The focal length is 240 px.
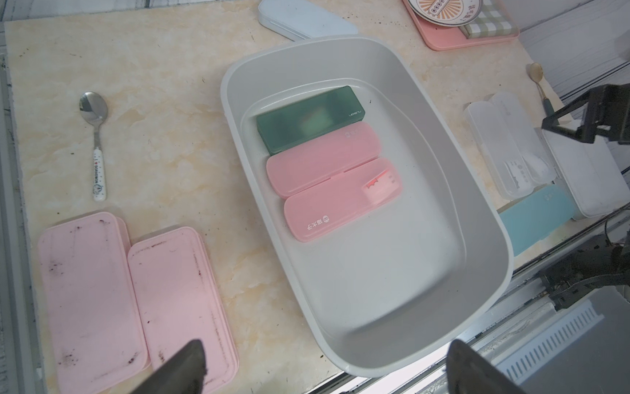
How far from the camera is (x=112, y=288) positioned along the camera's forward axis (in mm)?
305

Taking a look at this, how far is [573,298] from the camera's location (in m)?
0.422

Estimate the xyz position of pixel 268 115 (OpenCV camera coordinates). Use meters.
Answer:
(-0.078, -0.129, 0.422)

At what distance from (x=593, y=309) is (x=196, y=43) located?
87.1cm

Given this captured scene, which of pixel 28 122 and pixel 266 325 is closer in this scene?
pixel 266 325

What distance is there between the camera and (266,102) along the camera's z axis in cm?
44.6

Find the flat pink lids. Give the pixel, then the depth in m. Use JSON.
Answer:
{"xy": [131, 298], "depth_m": 0.305}

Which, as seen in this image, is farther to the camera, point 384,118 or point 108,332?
point 384,118

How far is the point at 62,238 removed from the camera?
0.317 metres

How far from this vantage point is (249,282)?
1.170 ft

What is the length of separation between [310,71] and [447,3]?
44.2 cm

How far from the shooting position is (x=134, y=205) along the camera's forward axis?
366mm

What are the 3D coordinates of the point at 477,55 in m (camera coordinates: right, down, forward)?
(0.397, -0.323, 0.605)

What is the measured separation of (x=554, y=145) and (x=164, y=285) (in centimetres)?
77.9

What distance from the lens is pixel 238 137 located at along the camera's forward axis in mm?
329

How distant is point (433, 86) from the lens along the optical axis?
54.6 centimetres

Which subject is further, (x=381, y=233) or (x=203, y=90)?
(x=203, y=90)

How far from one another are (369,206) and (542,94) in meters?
0.561
